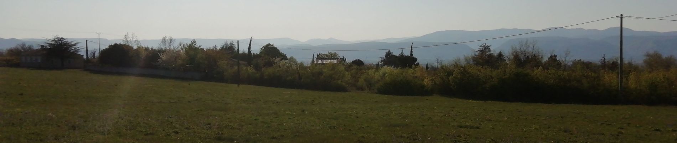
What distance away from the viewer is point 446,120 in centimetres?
2166

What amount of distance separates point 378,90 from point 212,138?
3839 cm

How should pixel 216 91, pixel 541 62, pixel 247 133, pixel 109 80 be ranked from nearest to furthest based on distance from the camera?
pixel 247 133
pixel 216 91
pixel 109 80
pixel 541 62

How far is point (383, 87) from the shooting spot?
50.9 meters

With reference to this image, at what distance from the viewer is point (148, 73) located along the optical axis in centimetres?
7381

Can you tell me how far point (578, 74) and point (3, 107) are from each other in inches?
1708

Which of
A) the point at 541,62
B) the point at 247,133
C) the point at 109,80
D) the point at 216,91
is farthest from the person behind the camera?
the point at 541,62

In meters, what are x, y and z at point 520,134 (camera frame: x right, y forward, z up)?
(6.96, 16.75, -2.39)

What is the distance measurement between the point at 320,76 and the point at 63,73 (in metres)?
37.3

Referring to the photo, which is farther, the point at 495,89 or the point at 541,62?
the point at 541,62

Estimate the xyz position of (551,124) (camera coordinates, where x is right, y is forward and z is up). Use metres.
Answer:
(9.90, 20.41, -2.48)

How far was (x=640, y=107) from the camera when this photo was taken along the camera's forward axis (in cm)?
3334

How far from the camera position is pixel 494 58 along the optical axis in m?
72.3

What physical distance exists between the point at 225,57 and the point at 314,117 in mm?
56171

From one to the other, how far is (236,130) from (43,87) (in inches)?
1002

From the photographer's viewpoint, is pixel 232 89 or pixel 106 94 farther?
pixel 232 89

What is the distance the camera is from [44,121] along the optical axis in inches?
642

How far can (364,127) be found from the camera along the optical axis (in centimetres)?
1827

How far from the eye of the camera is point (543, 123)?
2103 centimetres

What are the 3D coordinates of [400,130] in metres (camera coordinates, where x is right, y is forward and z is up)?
(2.45, 17.31, -2.31)

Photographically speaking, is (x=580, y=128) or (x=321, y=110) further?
(x=321, y=110)

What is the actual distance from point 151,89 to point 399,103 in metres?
22.7

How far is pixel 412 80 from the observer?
163ft
